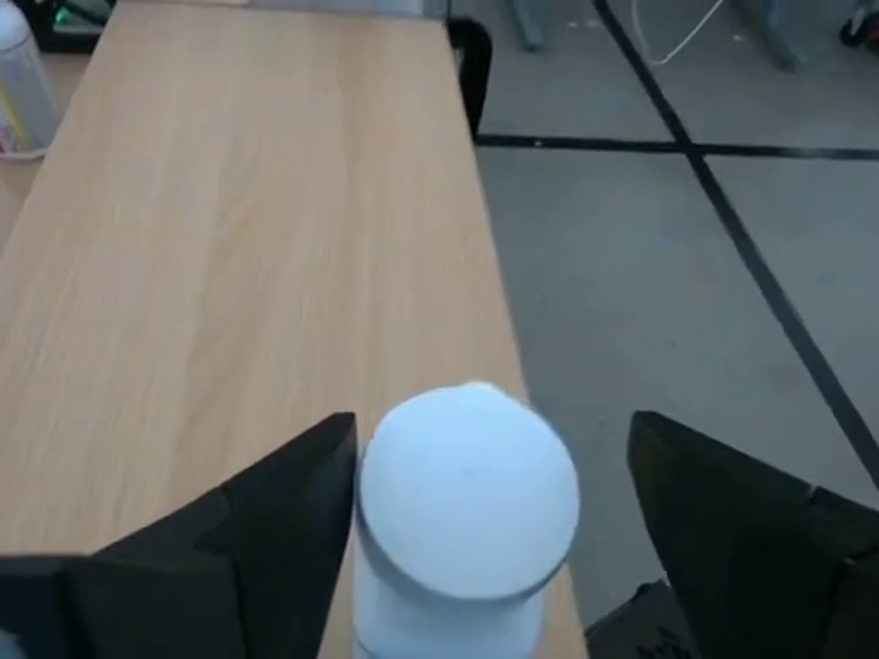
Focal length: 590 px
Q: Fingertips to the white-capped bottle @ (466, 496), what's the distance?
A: roughly 20 mm
